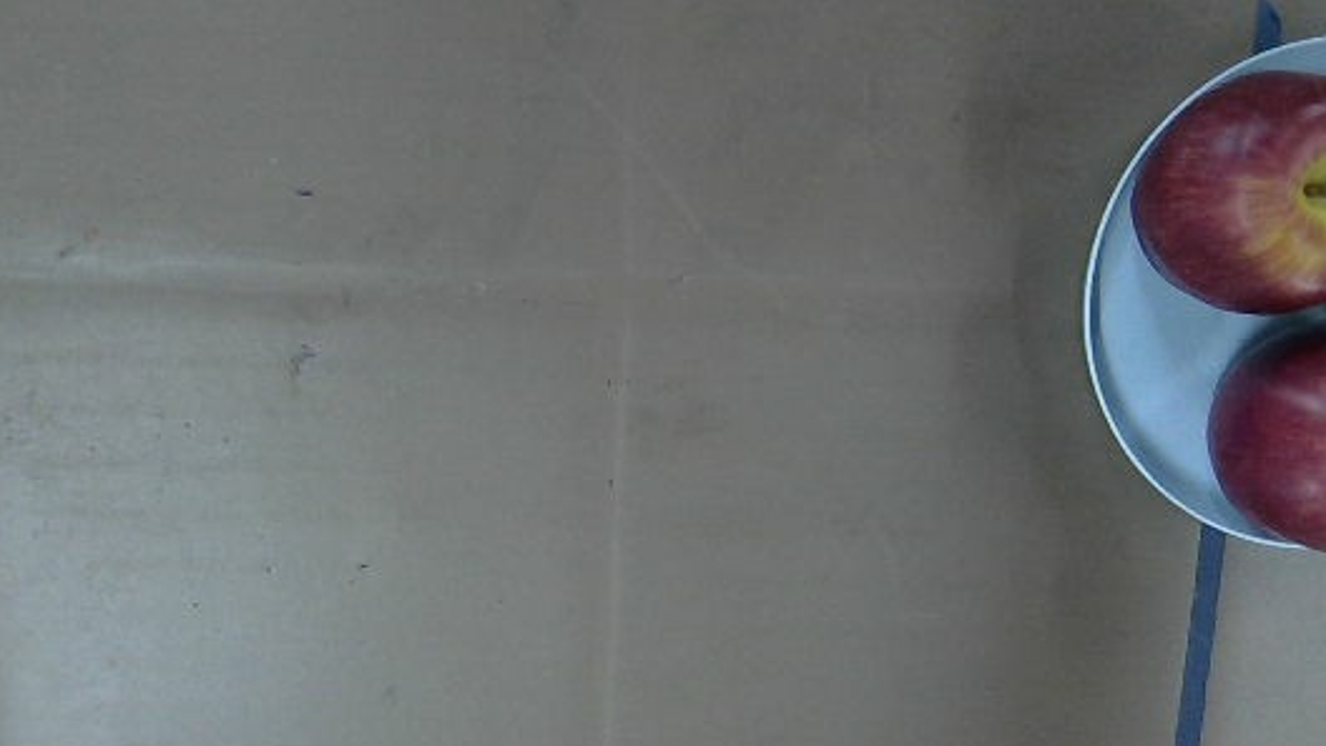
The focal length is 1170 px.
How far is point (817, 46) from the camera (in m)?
0.417
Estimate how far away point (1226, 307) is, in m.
0.386
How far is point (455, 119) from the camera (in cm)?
42.1
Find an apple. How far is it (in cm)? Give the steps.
Position in the image: (1241, 177)
Endpoints: (1239, 76), (1239, 310)
Size in pixels = 310 - 76 = 234 px
Real size ~ 7.5 cm
Depth = focal length * real size / size in pixels = 1170 * 7.5 / 234 = 37.5 cm
